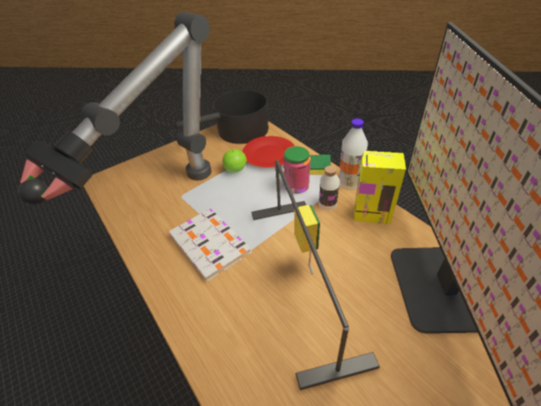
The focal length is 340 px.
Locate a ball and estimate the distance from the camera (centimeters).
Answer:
[32,191], 73.8 centimeters

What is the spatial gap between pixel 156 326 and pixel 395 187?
1183 mm

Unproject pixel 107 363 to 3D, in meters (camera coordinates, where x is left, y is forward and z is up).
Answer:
(0.660, 1.393, -0.649)

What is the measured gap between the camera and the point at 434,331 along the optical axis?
0.704 metres

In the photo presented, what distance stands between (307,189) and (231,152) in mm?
271

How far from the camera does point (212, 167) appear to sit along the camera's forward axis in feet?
3.814

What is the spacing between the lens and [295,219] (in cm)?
76.7

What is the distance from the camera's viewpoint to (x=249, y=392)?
649 mm

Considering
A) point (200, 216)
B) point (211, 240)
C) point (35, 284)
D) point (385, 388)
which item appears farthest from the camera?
point (35, 284)

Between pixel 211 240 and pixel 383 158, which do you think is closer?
pixel 383 158

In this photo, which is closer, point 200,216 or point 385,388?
point 385,388

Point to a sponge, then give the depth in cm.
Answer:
[310,225], 72.0 cm

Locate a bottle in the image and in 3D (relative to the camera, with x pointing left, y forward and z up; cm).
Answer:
(352, 156), at (-22.7, 95.4, 13.0)

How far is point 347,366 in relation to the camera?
66.0 cm

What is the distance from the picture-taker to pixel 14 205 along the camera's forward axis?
2.139 m

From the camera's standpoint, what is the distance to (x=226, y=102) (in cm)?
132.8

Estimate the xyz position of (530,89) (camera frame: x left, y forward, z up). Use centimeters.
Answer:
(-35.5, 46.9, 15.5)

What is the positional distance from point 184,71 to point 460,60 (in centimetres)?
66.2

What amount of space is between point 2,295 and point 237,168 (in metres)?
1.427

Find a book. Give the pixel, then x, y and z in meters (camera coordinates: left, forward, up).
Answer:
(210, 244), at (0.158, 0.895, -0.107)

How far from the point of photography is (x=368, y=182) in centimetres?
84.9
